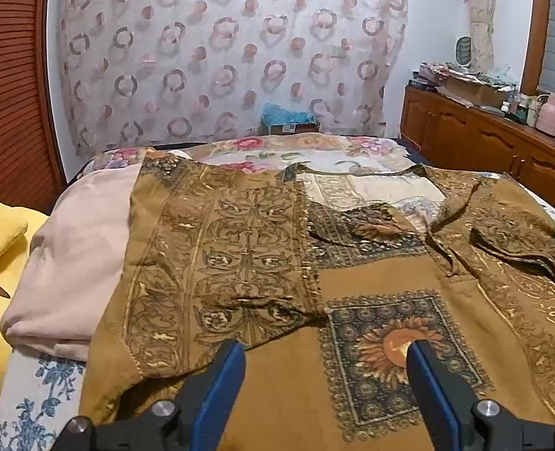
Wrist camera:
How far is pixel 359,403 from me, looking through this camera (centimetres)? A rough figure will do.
15 centimetres.
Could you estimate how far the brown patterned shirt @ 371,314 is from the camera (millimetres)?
205 millimetres.
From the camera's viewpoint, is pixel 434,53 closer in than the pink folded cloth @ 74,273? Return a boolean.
False
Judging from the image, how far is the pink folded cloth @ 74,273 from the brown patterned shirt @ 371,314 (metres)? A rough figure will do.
0.23 metres.
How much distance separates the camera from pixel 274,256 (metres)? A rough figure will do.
0.26 metres.
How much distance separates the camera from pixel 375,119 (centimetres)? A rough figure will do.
212 centimetres.
